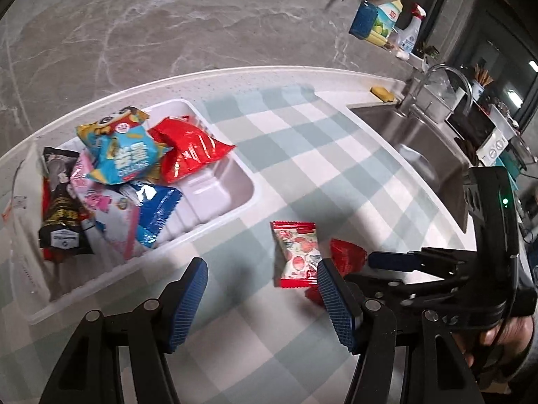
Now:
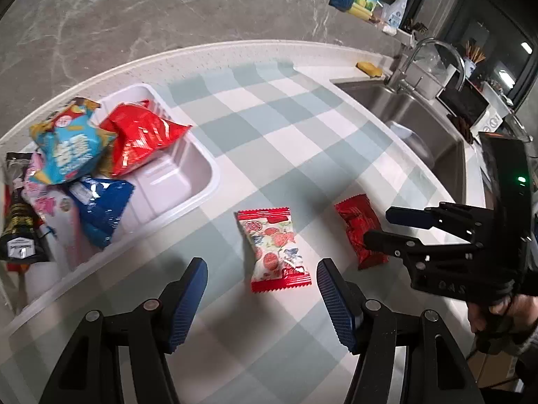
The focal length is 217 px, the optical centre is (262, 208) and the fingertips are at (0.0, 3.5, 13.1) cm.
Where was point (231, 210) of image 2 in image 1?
[266, 220]
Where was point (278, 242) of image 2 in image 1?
[305, 248]
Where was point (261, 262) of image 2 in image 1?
[291, 263]
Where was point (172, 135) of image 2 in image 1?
[218, 152]
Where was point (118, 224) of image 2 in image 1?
[164, 226]
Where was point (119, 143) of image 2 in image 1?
[171, 154]
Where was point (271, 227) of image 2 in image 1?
[300, 237]
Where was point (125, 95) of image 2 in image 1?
[167, 108]
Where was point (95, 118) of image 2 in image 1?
[146, 128]
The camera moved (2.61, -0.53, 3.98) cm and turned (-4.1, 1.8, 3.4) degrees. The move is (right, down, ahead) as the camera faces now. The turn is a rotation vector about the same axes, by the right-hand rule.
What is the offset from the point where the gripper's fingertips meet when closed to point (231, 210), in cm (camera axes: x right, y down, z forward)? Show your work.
In image 1: (266, 220)
Lens distortion: small
Corrected for the turn = (266, 220) rotated by (4.1, -1.8, -3.4) degrees = (259, 204)
Shift in x = 259 - 231 = 28 px
Pixels from centre = 259 - 262 = -3 px
Depth = (focal length * move right - pixels from centre * move ahead) / shift = (217 * 2.61 - (-3) * 3.98) / 28 = (566.37 - (-11.94)) / 28 = 578.31 / 28 = 20.7 cm
Right of the camera ~ -3.1 cm
Down from the camera ~ 0.1 cm
From the fingertips = (right, down, depth) - fingertips = (-3.1, 0.1, 20.7) - (0.0, 3.5, 13.1) = (-3.1, -3.4, 7.6) cm
If I closed now, would that point be between the fingertips? no
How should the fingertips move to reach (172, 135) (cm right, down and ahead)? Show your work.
In image 1: (218, 152)
Lens distortion: too large to triangulate
Depth ~ 18.8 cm
Right of the camera ~ -8.8 cm
Down from the camera ~ -7.1 cm
From the fingertips = (right, down, depth) - fingertips = (-8.8, -7.1, 18.8) - (0.0, 3.5, 13.1) = (-8.8, -10.6, 5.7) cm
If I closed now, would that point be between the fingertips? no
